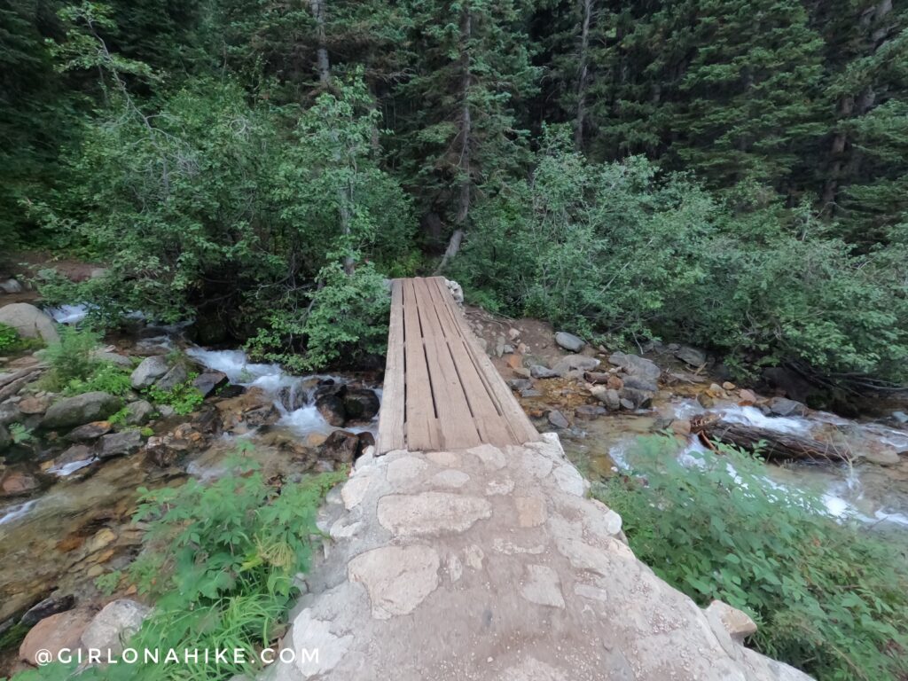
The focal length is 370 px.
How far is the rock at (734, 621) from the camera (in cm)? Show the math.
Edges: (712, 601), (749, 636)
Real size ≈ 25.0 cm
Apparent size = √((749 - 712)² + (636 - 601)²) = 51 px
Distance = focal length × real size / apparent size = 370 × 25.0 / 51 = 181.4 cm
